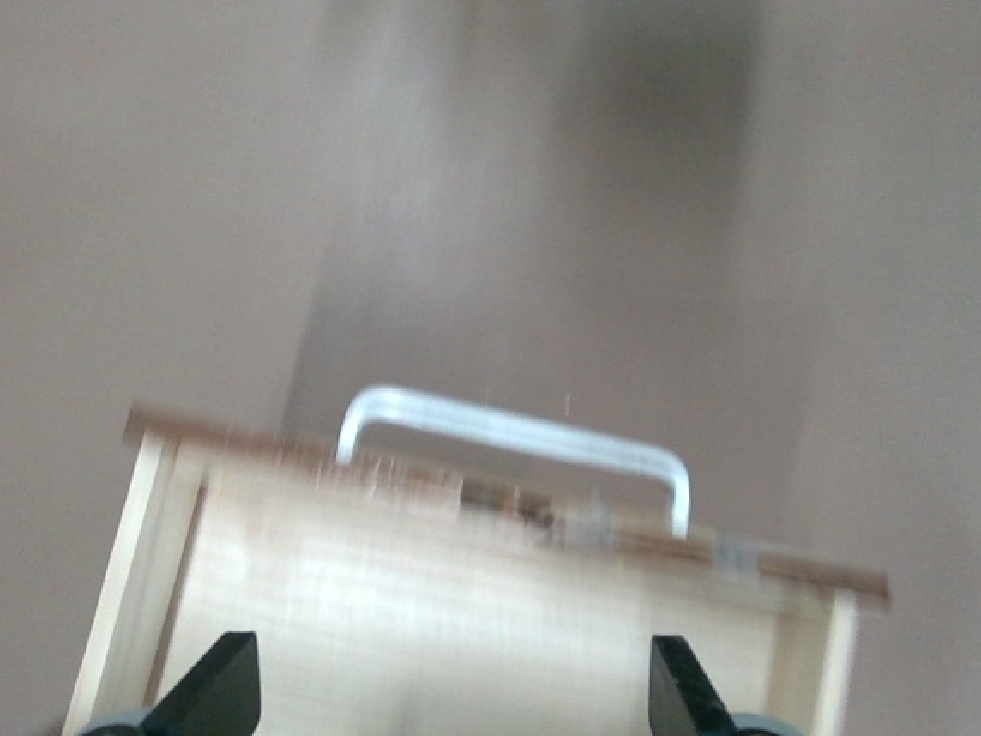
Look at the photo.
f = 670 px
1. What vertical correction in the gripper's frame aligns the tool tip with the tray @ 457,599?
Down by 3.6 centimeters.
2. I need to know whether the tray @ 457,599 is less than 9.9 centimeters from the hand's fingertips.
No.
